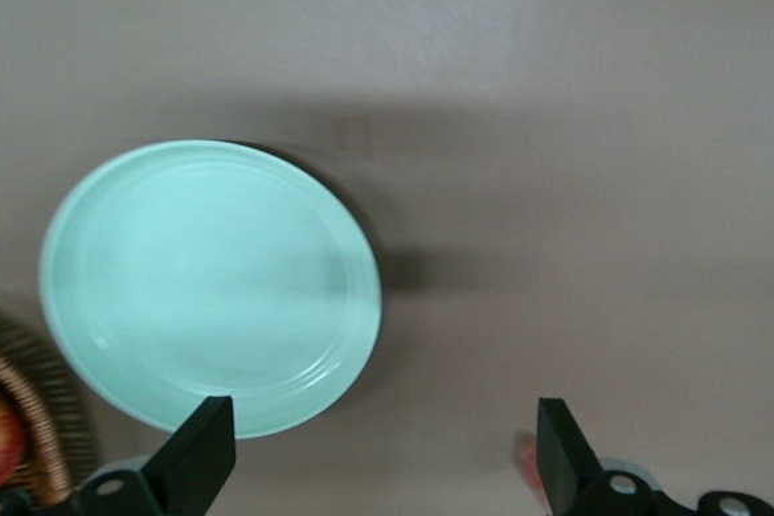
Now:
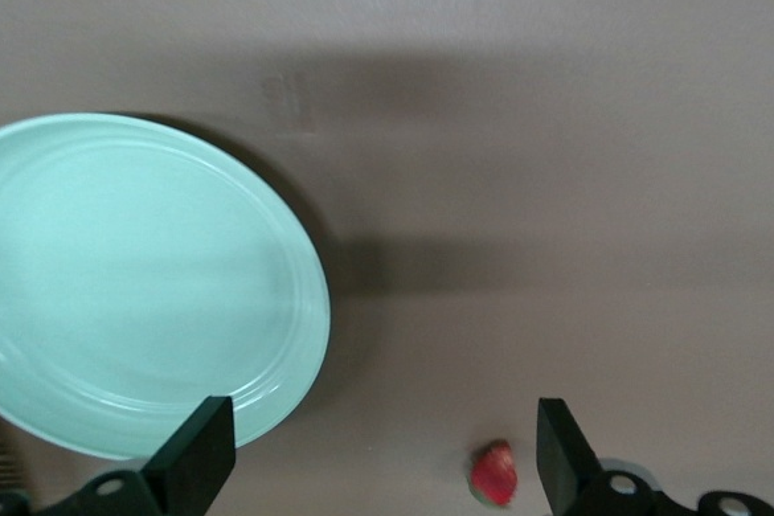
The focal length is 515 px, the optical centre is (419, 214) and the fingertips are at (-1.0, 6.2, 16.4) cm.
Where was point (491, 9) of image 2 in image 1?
[519, 71]
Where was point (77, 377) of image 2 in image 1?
[157, 363]
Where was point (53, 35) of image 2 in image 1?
[176, 78]
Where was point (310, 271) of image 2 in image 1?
[364, 274]
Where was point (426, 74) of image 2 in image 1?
[465, 121]
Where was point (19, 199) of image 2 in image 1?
[132, 208]
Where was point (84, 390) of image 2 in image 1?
[162, 374]
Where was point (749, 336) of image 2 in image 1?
[731, 346]
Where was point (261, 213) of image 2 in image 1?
[325, 225]
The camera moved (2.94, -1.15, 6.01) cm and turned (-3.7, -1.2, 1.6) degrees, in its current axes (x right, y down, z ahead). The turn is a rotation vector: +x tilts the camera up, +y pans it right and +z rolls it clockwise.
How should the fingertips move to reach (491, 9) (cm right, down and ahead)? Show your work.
Same point in image 1: (519, 71)
Lens distortion: small
With the camera's turn undone = (519, 71) rotated by (3.7, 1.2, -1.6) degrees = (528, 31)
Shift in x = 528 − 491 = 37 px
Pixels from centre = 528 − 419 = 109 px
Depth = (focal length × move right − pixels from centre × move ahead) / shift = (515 × 2.94 − 109 × 6.01) / 37 = (1514.1 − 655.09) / 37 = 859.01 / 37 = 23.2 cm
Right of the camera = (x − centre x) × depth / focal length = (491 − 419) × 23.2 / 515 = 3.2 cm
Down from the camera = (y − centre y) × depth / focal length = (9 − 214) × 23.2 / 515 = -9.2 cm
From the fingertips = (right, down, depth) − fingertips = (3.2, -9.2, 23.2) − (-1.0, 6.2, 16.4) = (4.2, -15.4, 6.8) cm
Between the fingers? no
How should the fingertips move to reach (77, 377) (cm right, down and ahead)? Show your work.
Same point in image 1: (157, 363)
Lens distortion: small
With the camera's turn undone = (157, 363) rotated by (3.7, 1.2, -1.6) degrees = (178, 333)
Shift in x = 178 − 77 = 101 px
Pixels from centre = 178 − 419 = -241 px
Depth = (focal length × move right − pixels from centre × move ahead) / shift = (515 × 2.94 − (-241) × 6.01) / 101 = (1514.1 − (-1448.41)) / 101 = 2962.51 / 101 = 29.3 cm
Right of the camera ≈ -19.7 cm
Down from the camera ≈ 9.4 cm
From the fingertips = (right, down, depth) − fingertips = (-19.7, 9.4, 29.3) − (-1.0, 6.2, 16.4) = (-18.7, 3.2, 12.9) cm
Between the fingers? no
